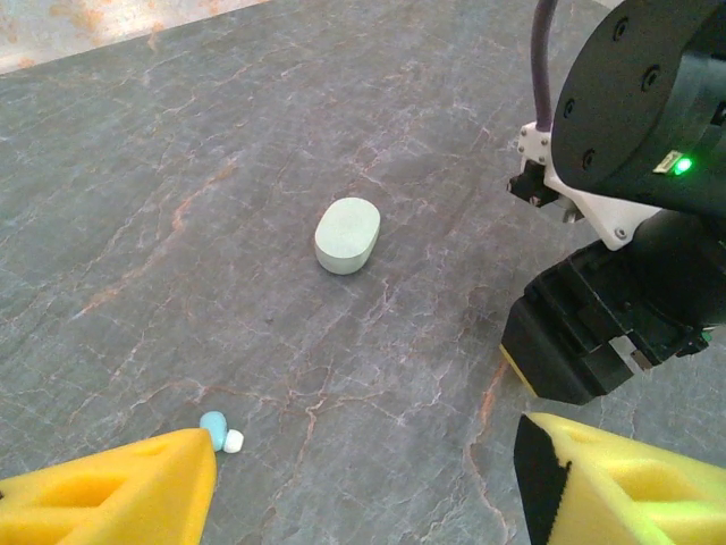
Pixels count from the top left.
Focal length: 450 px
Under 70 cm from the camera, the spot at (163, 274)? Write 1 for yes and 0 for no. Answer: 1
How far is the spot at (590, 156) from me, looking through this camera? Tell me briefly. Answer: The estimated depth of the spot at (590, 156) from the camera is 13.8 cm.
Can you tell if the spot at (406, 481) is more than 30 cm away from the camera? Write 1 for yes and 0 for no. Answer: 0
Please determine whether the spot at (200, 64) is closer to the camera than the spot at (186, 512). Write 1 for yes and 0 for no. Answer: 0
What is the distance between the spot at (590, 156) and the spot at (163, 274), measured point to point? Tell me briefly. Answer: Between the spot at (590, 156) and the spot at (163, 274), the distance is 27.5 cm.
